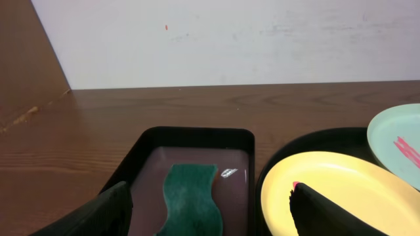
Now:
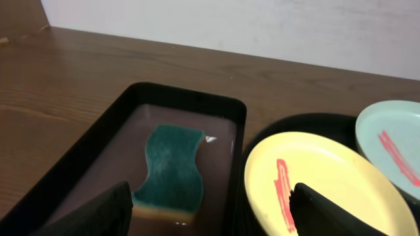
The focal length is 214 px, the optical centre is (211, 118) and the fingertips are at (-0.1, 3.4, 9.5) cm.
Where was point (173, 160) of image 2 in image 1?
[190, 197]
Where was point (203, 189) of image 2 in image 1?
[222, 222]
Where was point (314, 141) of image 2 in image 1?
[327, 159]
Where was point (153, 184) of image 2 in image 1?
[173, 224]
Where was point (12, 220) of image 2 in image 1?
out of view
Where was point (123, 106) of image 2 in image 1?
[139, 152]
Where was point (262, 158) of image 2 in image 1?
[277, 184]
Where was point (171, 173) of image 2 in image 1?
[190, 210]
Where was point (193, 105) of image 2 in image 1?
[204, 141]
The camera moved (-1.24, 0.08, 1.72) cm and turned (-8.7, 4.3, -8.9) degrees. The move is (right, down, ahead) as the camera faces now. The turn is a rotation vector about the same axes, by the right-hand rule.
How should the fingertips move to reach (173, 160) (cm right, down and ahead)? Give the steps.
Match in image 1: (190, 197)
Lens distortion: small
With the camera's turn undone = (190, 197) rotated by (8.7, -4.3, 8.9) degrees = (166, 157)
Parallax in x = 166 - 173 = -7 px, too small to triangulate
Estimated depth: about 24.7 cm
Right of the camera = (x - centre x) * depth / focal length = (173 - 211) * 24.7 / 214 = -4.4 cm
Down from the camera = (y - centre y) * depth / focal length = (160 - 118) * 24.7 / 214 = 4.8 cm
From the fingertips = (right, down, depth) - fingertips = (-4.4, 4.8, 24.7) - (-0.1, 3.4, 9.5) = (-4.3, 1.4, 15.2) cm
Between the fingers? no
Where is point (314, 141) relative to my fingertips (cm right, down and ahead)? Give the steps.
Match in image 1: (327, 159)
Lens distortion: small
With the camera's turn undone = (327, 159) rotated by (8.7, -4.3, 8.9) degrees = (300, 140)
Parallax in x = 300 - 314 = -14 px
Pixels from centre = 300 - 211 = 89 px
Depth = (focal length * move right - pixels from centre * move ahead) / parallax = (214 * (-1.24) - 89 * 1.72) / (-14) = (-265.36 - 153.08) / (-14) = -418.44 / (-14) = 29.9 cm
Right of the camera = (x - centre x) * depth / focal length = (314 - 211) * 29.9 / 214 = 14.4 cm
Down from the camera = (y - centre y) * depth / focal length = (141 - 118) * 29.9 / 214 = 3.2 cm
From the fingertips = (right, down, depth) - fingertips = (14.4, 3.2, 29.9) - (-0.1, 3.4, 9.5) = (14.5, -0.2, 20.4) cm
Between the fingers? no
